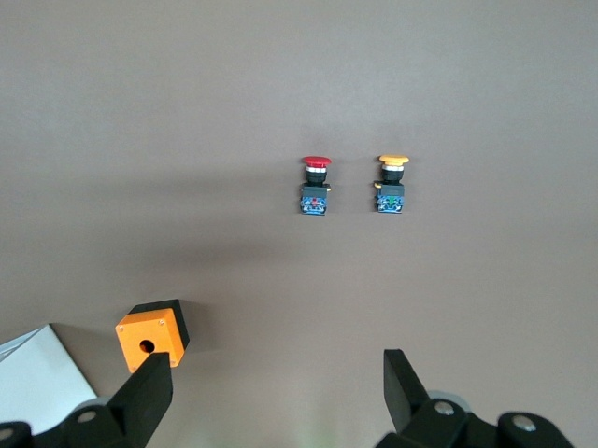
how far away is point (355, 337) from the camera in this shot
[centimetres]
Around 57.6 centimetres.
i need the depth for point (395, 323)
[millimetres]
It's about 571 millimetres away.
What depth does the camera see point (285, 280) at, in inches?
Approximately 21.7 inches.
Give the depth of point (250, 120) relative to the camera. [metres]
Roughly 0.493 metres from the viewpoint.
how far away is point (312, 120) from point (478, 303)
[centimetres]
I'd say 38.1 centimetres.
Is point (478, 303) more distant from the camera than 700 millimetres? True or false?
false
